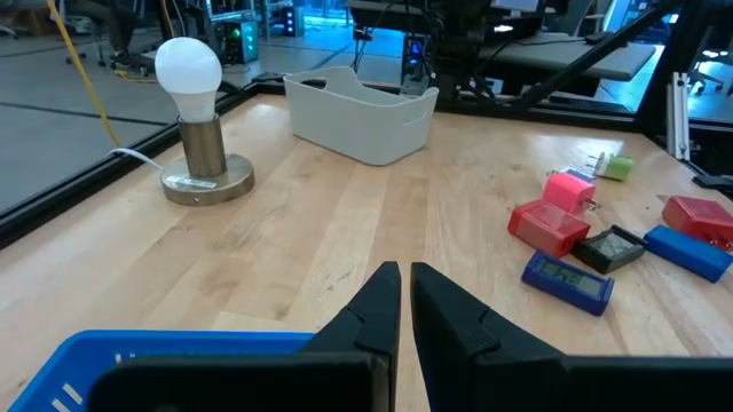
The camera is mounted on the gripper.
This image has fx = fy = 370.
Compute the lateral displacement of the basket @ column 364, row 121 from the center of the fingertips. Use inches. Answer in JSON. Use signs: + is right.
Answer: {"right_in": -0.7}
Which way, and how far, should the hand shift sideways to be centered on the bulb stand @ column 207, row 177 (inches)? Answer in JSON. Positive means right.
Answer: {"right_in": -7.4}
does the gripper need to shift left to line up with the dark blue block @ column 691, row 253
Answer in JSON.
Answer: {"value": false}
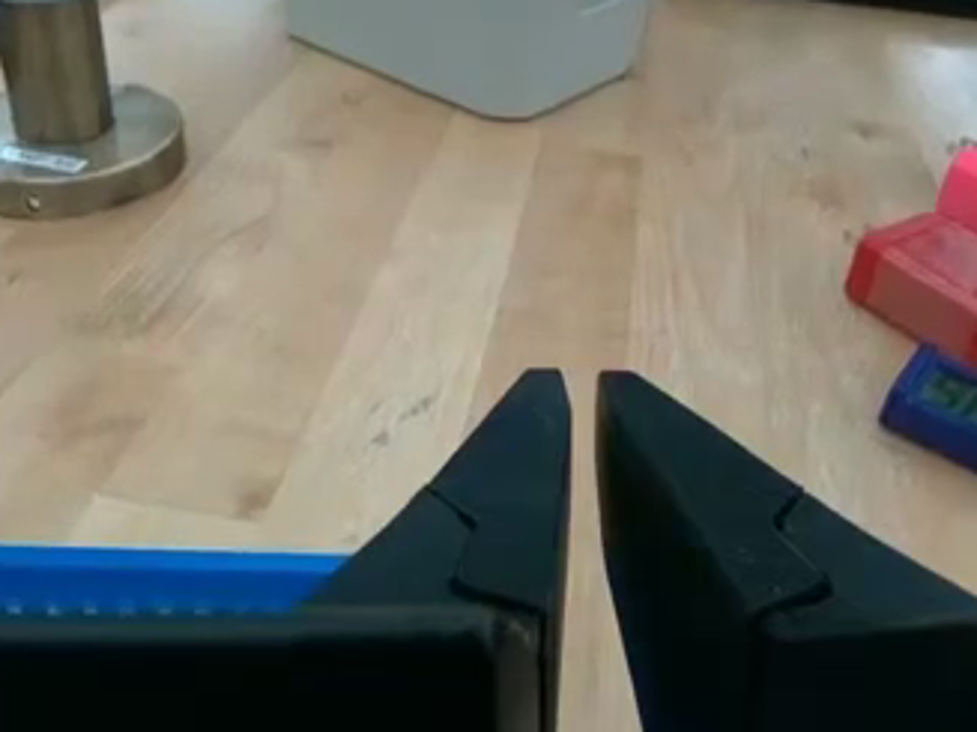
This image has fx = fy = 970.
Compute the lateral displacement of the basket @ column 476, row 4 from the center of the fingertips. Use inches. Answer in JSON. Use signs: + is right.
Answer: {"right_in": -0.7}
Which way, and how far, should the hand shift sideways to be centered on the bulb stand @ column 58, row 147 (inches)? Answer in JSON. Positive means right.
Answer: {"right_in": -7.5}
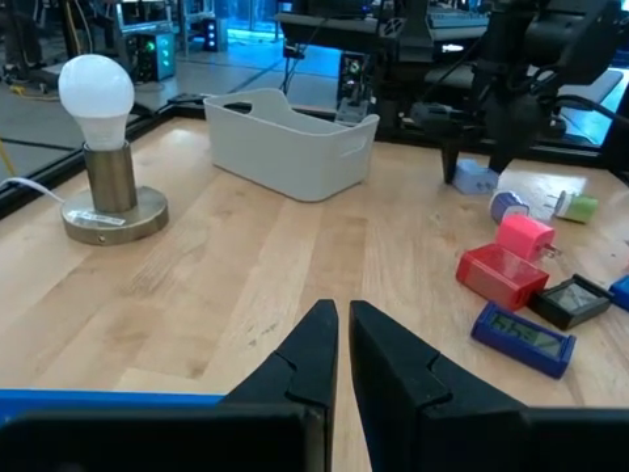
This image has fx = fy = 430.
Compute the lateral displacement of the bulb stand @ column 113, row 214 from the center of the fingertips. Use inches. Answer in JSON. Use signs: + is right.
Answer: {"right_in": -7.5}
Which way, and how far, should the hand shift sideways to be centered on the basket @ column 296, row 152 (inches)? Answer in JSON. Positive means right.
Answer: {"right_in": -0.7}
